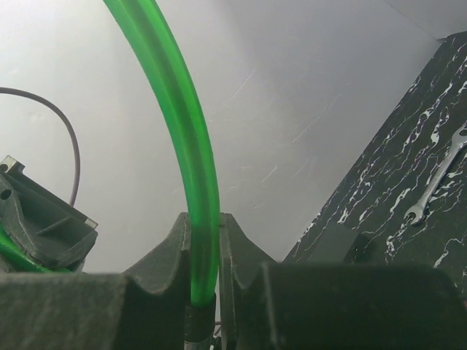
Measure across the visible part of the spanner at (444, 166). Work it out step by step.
True span ~ 16.4 cm
Edge pixels: (410, 223), (465, 134)
Span in the image = sqrt((465 - 410)**2 + (223 - 134)**2) = 105 px
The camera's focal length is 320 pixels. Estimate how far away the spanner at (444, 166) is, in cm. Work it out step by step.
Depth = focal length * true span / span in the image = 320 * 16.4 / 105 = 50.0 cm
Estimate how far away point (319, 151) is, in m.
0.801
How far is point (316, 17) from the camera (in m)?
0.716
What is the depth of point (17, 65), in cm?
72.5
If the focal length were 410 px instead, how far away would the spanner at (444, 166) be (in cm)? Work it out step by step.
Depth = focal length * true span / span in the image = 410 * 16.4 / 105 = 64.0 cm
